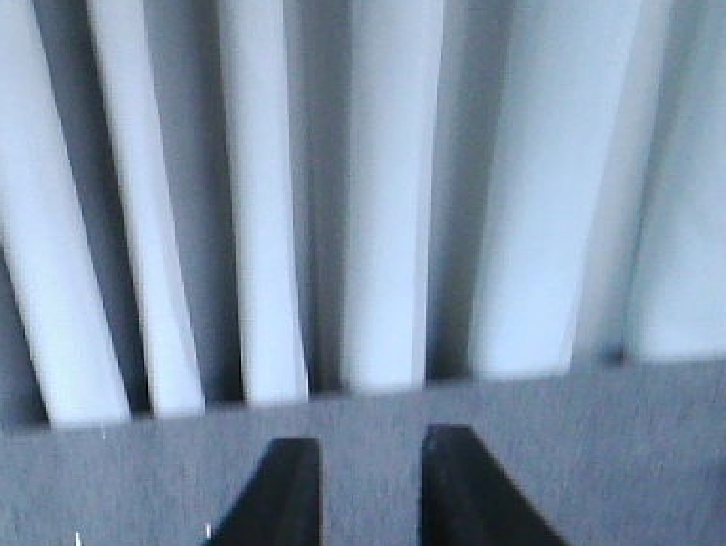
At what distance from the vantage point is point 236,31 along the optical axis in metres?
0.543

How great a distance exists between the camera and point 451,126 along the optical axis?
0.630 metres

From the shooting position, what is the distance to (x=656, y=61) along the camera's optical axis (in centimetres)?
61.3

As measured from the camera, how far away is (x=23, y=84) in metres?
0.548

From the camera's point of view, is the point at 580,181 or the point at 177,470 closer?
the point at 580,181

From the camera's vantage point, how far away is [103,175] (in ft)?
2.043

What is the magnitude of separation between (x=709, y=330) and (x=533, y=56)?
1.015ft

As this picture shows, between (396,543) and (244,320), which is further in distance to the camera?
(244,320)

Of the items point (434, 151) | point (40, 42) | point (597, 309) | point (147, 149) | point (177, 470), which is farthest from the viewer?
point (597, 309)

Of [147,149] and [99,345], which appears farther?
[99,345]

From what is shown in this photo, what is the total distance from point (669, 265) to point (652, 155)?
0.309ft

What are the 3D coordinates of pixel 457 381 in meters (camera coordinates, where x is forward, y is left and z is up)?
(0.768, -0.078, -0.089)

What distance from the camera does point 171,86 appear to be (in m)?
0.582

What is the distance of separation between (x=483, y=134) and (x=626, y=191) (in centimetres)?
11.7

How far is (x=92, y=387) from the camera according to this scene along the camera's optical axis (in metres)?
0.702

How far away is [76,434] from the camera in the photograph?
2.310 ft

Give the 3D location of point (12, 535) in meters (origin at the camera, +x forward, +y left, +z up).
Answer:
(0.633, 0.232, -0.174)

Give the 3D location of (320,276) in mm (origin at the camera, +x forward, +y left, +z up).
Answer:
(704, 32, -3)

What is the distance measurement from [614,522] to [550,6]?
0.349m

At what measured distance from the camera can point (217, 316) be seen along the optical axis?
0.704 m

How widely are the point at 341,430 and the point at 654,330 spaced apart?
271 mm

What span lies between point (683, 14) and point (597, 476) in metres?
0.327

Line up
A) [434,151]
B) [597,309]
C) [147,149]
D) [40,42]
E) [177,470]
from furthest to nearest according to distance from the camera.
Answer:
1. [597,309]
2. [177,470]
3. [434,151]
4. [147,149]
5. [40,42]
